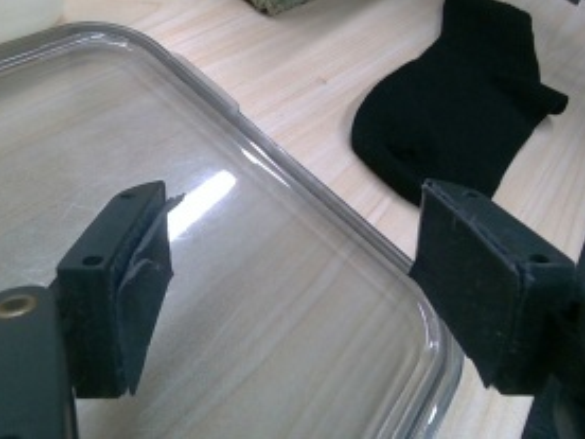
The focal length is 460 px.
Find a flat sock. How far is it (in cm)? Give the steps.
Location: (456, 111)
Edges: (410, 63), (519, 147)
Size in the image = √((519 − 410)² + (147 − 63)²) = 138 px
Physical size ≈ 7.8 cm
Distance = focal length × physical size / size in the image = 460 × 7.8 / 138 = 26.0 cm
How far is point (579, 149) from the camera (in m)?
0.281
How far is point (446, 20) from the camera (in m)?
0.325
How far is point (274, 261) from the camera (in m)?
0.167
